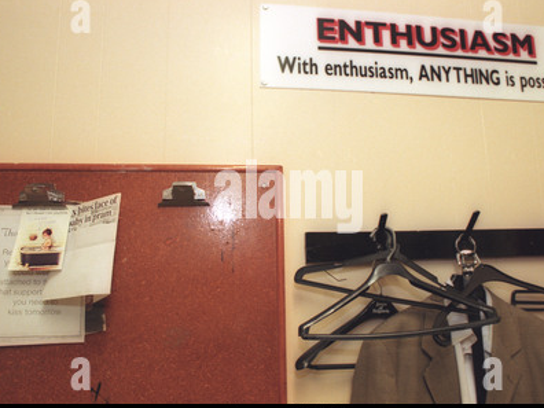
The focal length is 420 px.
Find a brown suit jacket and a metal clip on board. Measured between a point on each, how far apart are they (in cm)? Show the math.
Brown suit jacket: pixel (437, 364), depth ~ 84.6 cm
Metal clip on board: pixel (40, 197), depth ~ 88.0 cm
Gap in the image plane ~ 88.4 cm
Depth gap = 88.0 - 84.6 = 3.4 cm
Straight-line distance = sqrt(gap in the image plane**2 + depth gap**2) = sqrt(88.4**2 + 3.4**2) = 88.5 cm
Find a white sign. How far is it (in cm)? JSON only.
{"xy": [416, 57], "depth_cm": 103.9}
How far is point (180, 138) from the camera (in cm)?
95.6
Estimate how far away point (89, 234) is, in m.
0.879
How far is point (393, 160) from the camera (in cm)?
100.9
